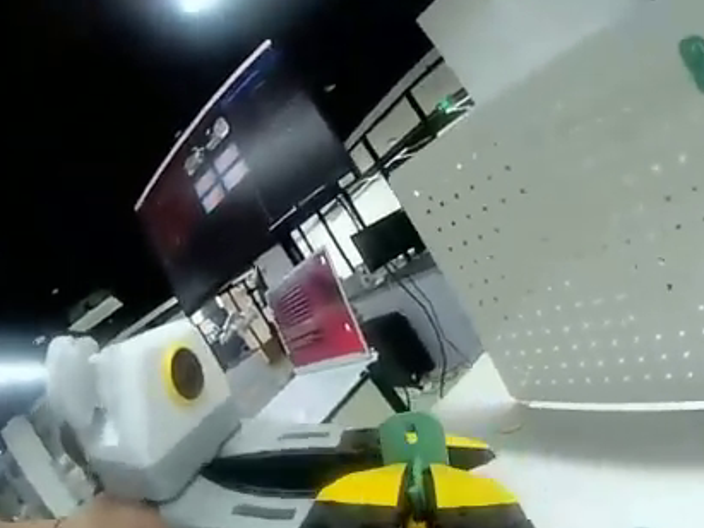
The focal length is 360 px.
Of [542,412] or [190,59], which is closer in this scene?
[542,412]

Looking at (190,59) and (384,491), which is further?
(190,59)

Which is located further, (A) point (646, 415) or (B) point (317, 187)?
(B) point (317, 187)

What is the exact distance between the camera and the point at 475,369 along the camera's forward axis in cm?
65.0

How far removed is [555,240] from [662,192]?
118 millimetres

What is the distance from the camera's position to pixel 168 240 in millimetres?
850

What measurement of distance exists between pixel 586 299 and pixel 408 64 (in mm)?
3843

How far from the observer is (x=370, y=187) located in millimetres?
5394

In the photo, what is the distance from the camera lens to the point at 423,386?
2.523 m

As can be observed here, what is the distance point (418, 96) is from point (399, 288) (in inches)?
99.81

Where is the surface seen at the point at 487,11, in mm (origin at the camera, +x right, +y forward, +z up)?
(934, 2173, 2003)

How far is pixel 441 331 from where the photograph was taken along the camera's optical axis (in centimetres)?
250.5

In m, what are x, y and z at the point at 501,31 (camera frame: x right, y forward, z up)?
(1.035, 2.188, 1.816)

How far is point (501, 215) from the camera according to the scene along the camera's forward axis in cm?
34.2

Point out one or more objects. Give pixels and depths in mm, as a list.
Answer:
- green hook assembly (413,443): 123 mm

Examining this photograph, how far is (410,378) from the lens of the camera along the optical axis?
255.5 cm

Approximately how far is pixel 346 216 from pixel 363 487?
236.68 inches

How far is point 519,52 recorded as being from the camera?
2.167m
